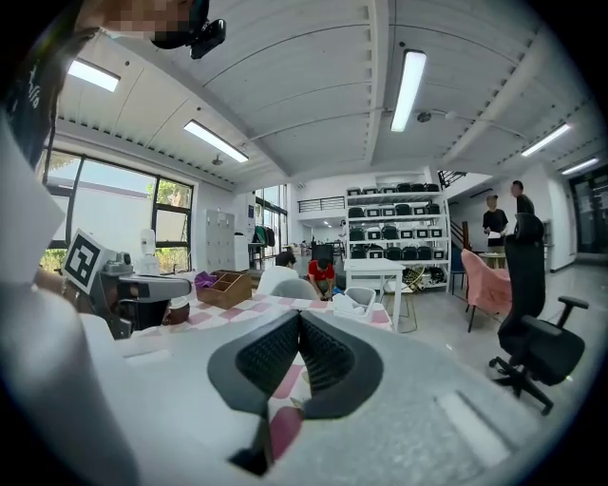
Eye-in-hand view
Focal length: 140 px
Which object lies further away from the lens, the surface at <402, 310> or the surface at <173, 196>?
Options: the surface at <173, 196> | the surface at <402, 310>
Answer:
the surface at <173, 196>
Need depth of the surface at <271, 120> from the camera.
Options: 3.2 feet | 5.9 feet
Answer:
5.9 feet
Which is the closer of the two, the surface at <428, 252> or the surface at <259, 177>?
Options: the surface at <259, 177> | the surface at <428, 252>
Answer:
the surface at <428, 252>
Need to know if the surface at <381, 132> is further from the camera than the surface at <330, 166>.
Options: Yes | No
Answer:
No
